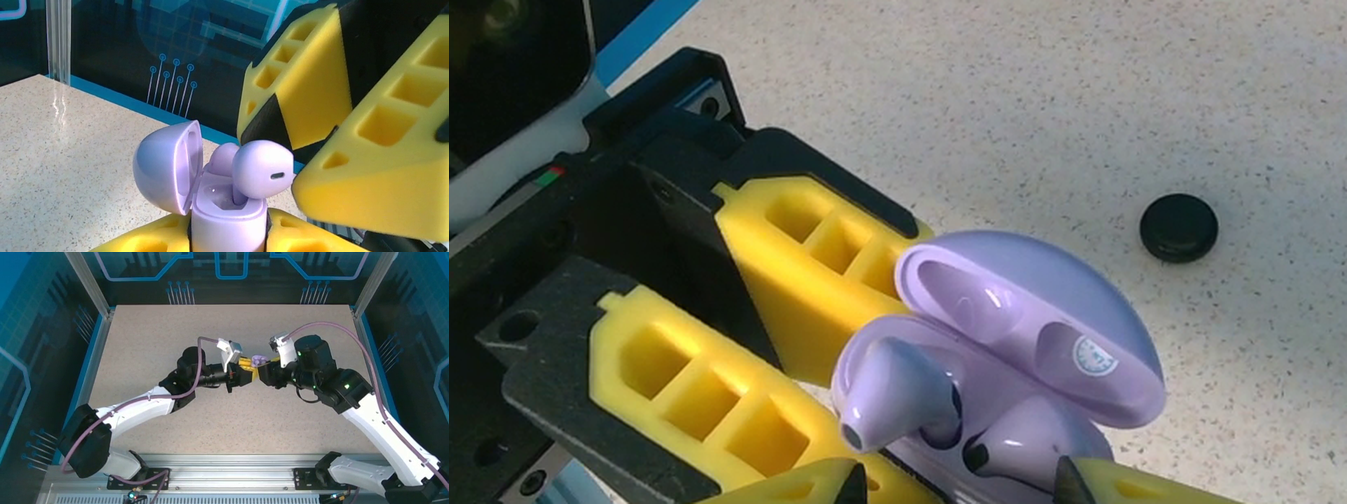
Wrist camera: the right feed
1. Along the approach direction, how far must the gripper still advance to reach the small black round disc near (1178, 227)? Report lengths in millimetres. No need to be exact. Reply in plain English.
310 mm ahead.
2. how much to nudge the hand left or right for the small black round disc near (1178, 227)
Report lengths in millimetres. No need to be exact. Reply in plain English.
145 mm to the right, roughly.
